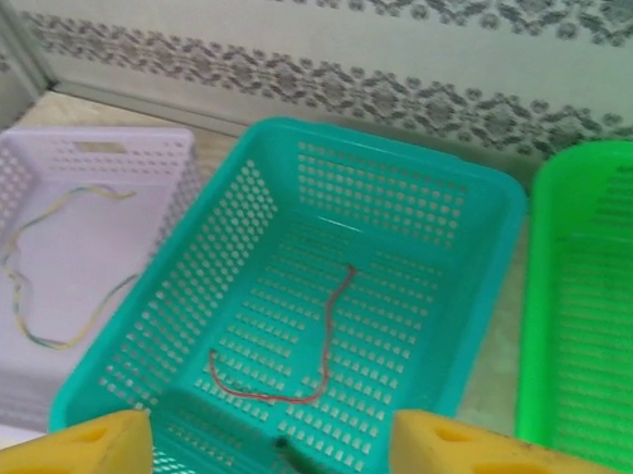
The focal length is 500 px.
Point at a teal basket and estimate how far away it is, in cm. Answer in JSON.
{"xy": [308, 199], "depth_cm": 53.7}
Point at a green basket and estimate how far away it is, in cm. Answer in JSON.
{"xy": [597, 321], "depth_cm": 43.1}
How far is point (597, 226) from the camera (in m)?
0.464
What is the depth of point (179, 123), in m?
0.695
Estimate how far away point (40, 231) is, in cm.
60.5
